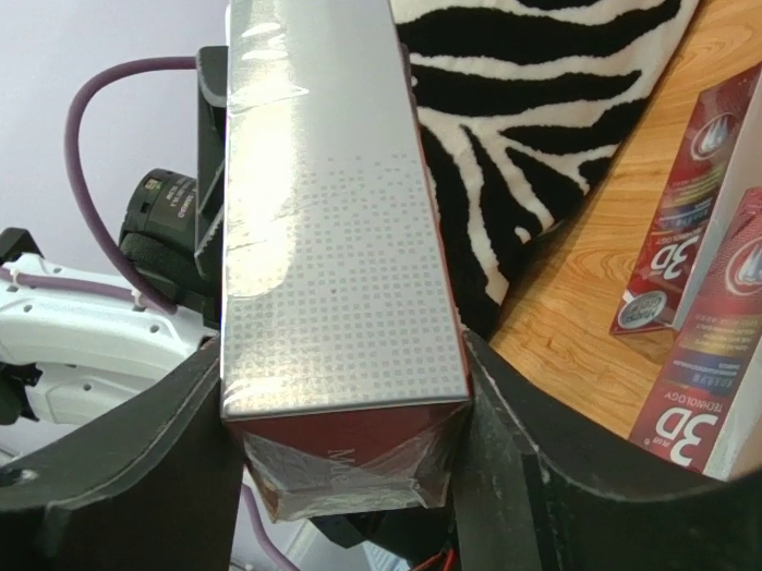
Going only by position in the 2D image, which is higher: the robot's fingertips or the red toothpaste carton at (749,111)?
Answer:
the red toothpaste carton at (749,111)
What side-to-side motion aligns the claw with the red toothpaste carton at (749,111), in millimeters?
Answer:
right 247 mm
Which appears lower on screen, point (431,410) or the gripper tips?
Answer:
point (431,410)
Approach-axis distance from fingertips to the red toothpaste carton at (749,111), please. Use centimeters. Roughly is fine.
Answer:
26 cm
